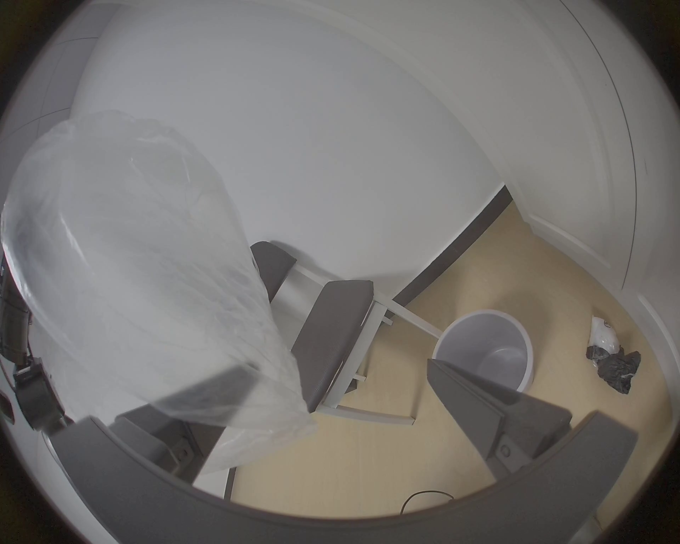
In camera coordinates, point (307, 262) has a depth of 31.7 inches.
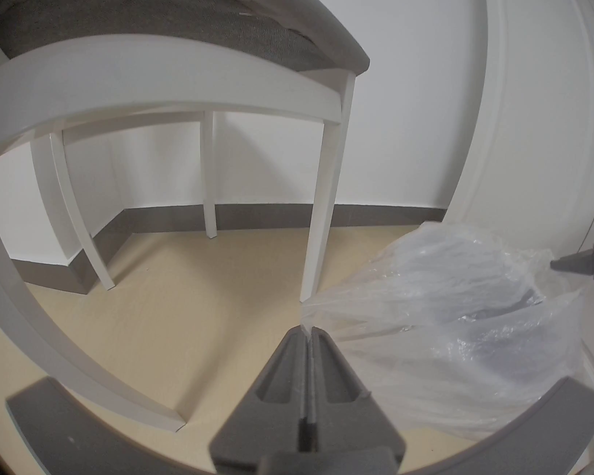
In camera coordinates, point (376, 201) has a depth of 28.1 inches.
